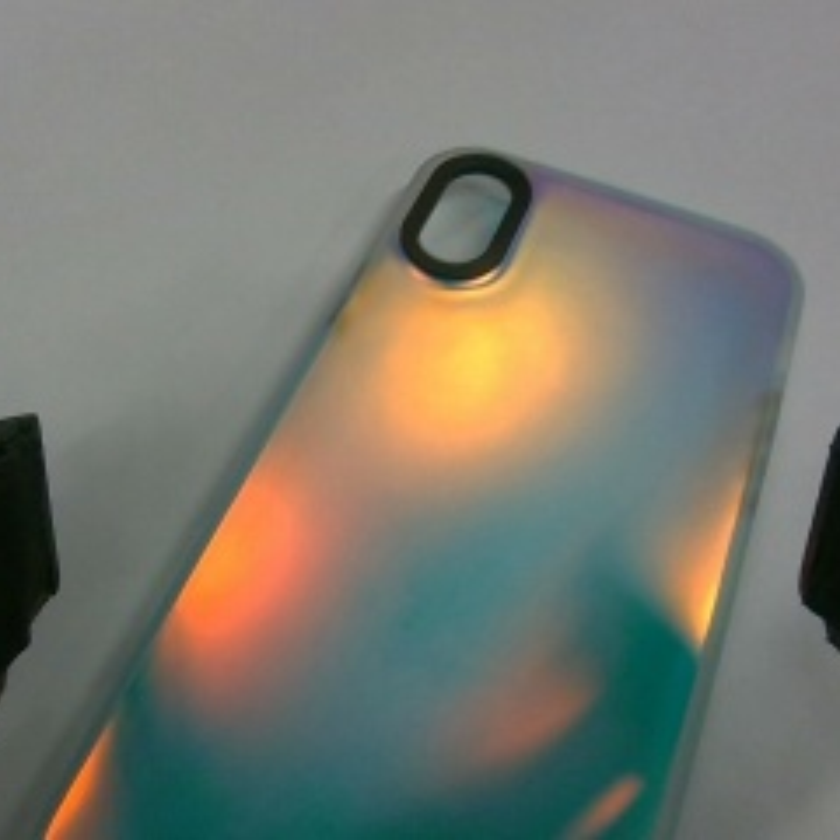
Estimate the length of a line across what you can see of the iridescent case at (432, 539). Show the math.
Actual size: about 7.8 cm
Edge pixels: (243, 485), (717, 621)
Size in pixels = sqrt((717 - 243)^2 + (621 - 485)^2) = 493 px
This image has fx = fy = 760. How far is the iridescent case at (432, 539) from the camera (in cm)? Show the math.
Distance = focal length * actual size / size in pixels = 760 * 7.8 / 493 = 12.0 cm
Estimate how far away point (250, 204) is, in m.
0.155
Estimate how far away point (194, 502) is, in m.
0.126
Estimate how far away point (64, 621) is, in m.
0.117
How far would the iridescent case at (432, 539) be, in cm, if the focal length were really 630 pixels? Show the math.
Distance = focal length * actual size / size in pixels = 630 * 7.8 / 493 = 10.0 cm
